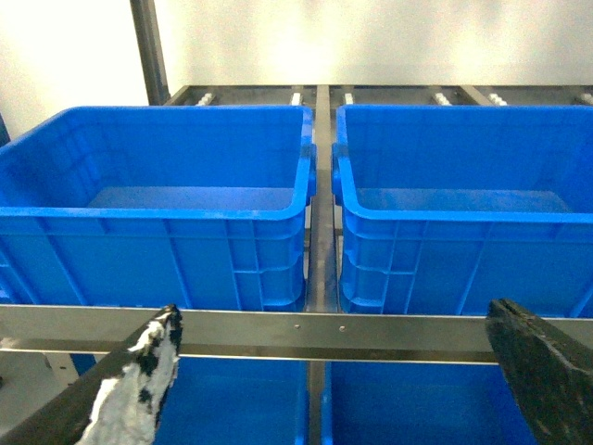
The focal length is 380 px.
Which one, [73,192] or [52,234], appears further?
[73,192]

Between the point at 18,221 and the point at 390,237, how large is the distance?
0.383 metres

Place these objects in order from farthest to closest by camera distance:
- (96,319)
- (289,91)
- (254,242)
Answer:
(289,91) > (96,319) > (254,242)

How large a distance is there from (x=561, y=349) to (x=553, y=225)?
0.344 metres

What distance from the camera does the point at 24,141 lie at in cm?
53.9

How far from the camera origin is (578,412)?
7.1 cm

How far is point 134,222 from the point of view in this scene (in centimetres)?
37.9

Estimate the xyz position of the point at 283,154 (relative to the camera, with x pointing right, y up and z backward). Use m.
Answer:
(-0.035, 0.134, -0.653)

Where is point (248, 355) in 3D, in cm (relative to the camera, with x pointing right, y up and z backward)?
(-7.4, -16.8, -50.2)

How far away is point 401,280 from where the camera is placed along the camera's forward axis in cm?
41.3

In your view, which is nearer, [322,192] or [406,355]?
[406,355]

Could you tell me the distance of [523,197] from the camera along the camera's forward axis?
0.668 m

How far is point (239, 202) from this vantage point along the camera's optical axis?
66.4 centimetres

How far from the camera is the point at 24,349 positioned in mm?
513

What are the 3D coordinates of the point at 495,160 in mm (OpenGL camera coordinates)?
(336, 124, -651)

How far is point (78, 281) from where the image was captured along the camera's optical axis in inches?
17.39

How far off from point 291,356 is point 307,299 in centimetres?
9.1

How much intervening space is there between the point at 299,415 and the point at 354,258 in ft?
1.545

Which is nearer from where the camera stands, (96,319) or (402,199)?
(96,319)

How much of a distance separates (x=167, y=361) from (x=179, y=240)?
0.320 m

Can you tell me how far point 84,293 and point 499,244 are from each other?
0.479 m

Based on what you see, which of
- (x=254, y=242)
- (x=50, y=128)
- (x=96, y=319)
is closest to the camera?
(x=254, y=242)

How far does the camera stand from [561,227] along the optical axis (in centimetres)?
36.1
